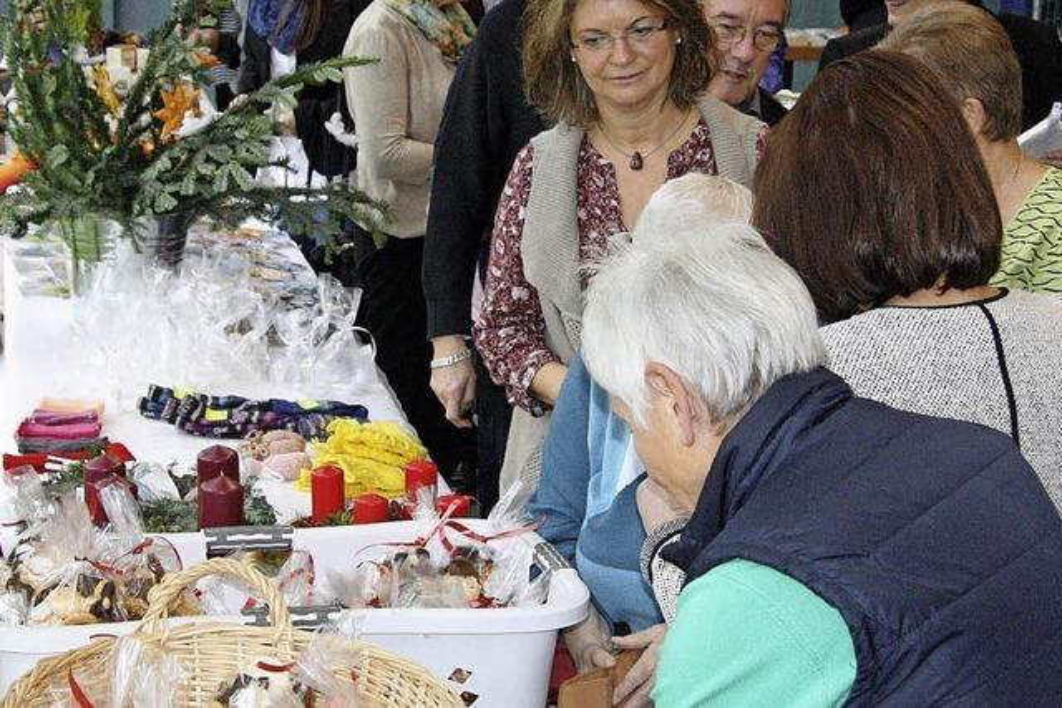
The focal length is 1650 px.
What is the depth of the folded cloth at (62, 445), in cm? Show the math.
Edges: (17, 446), (105, 445)
Actual size ≈ 15.3 cm
Size in the image = √((105 - 17)² + (446 - 445)²) = 88 px
Distance = focal length × actual size / size in the image = 1650 × 15.3 / 88 = 286.9 cm
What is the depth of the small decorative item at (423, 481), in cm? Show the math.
Edges: (416, 459), (416, 504)
Actual size ≈ 6.6 cm
Size in the image = 504 - 459 = 45 px
Distance = focal length × actual size / size in the image = 1650 × 6.6 / 45 = 242.0 cm
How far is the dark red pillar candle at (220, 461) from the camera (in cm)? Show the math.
Edges: (196, 464), (239, 464)
Actual size ≈ 6.2 cm
Size in the image = 239 - 196 = 43 px
Distance = focal length × actual size / size in the image = 1650 × 6.2 / 43 = 237.9 cm
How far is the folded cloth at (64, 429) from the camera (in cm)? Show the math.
Edges: (17, 428), (101, 431)
Actual size ≈ 14.8 cm
Size in the image = √((101 - 17)² + (431 - 428)²) = 84 px
Distance = focal length × actual size / size in the image = 1650 × 14.8 / 84 = 290.7 cm
